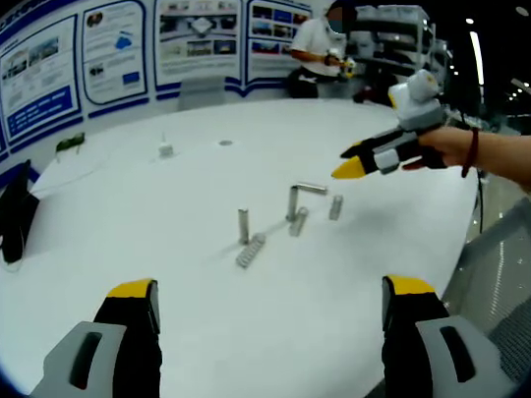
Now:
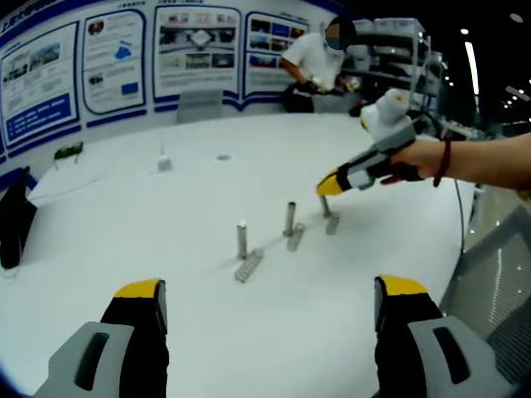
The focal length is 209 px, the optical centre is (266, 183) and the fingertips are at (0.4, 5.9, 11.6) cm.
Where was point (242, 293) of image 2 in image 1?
[243, 280]
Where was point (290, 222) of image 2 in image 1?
[293, 206]
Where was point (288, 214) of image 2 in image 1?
[291, 198]
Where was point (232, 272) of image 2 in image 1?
[233, 258]
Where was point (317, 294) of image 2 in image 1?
[320, 281]
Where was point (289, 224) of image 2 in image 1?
[292, 208]
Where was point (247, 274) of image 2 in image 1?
[249, 259]
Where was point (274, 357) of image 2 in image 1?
[275, 347]
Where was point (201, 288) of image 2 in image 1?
[201, 275]
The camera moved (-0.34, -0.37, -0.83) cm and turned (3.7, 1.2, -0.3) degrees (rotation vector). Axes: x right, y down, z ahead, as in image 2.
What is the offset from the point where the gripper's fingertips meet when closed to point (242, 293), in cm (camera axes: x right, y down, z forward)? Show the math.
Same point in image 1: (243, 280)
Lens distortion: too large to triangulate
Depth ≈ 22.2 cm
Right of the camera ≈ -2.9 cm
Down from the camera ≈ 13.1 cm
From the fingertips = (right, down, depth) − fingertips = (-2.9, 13.1, 22.2) − (0.4, 5.9, 11.6) = (-3.3, 7.2, 10.6) cm
If I closed now, would that point be between the fingertips? no
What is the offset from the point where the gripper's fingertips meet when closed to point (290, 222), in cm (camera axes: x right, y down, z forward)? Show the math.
Same point in image 1: (293, 206)
Lens distortion: small
Corrected for the turn = (293, 206) rotated by (-3.7, -1.2, 0.3) degrees = (289, 220)
Parallax in y = 220 − 222 = -2 px, too small to triangulate
Depth ≈ 30.3 cm
Right of the camera = (x − centre x) × depth / focal length = (290 − 266) × 30.3 / 209 = 3.5 cm
Down from the camera = (y − centre y) × depth / focal length = (222 − 183) × 30.3 / 209 = 5.7 cm
From the fingertips = (right, down, depth) − fingertips = (3.5, 5.7, 30.3) − (0.4, 5.9, 11.6) = (3.1, -0.2, 18.7) cm
If I closed now, would that point be between the fingertips? no
